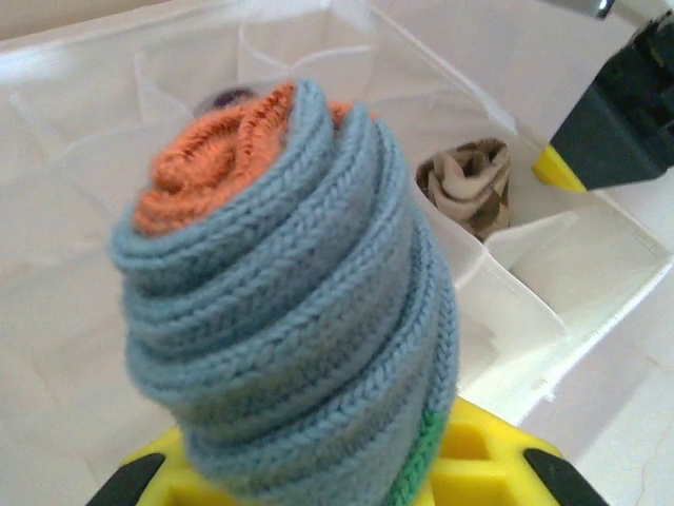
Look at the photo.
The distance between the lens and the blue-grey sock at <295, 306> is 2.0 in.
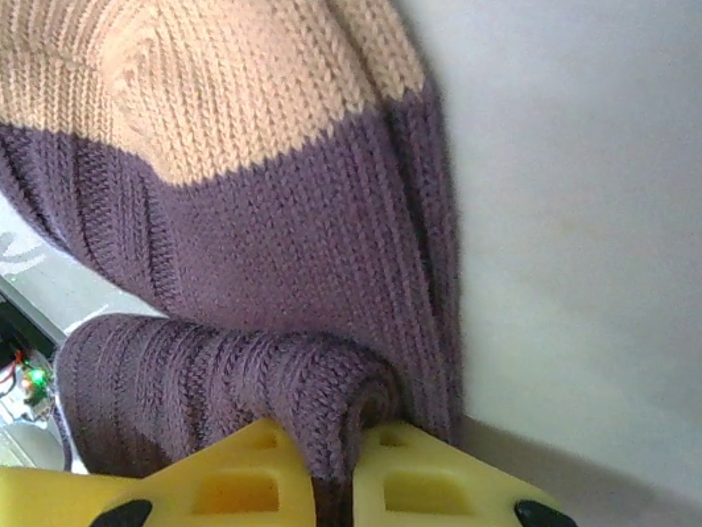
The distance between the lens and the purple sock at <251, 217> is 3.0 in.
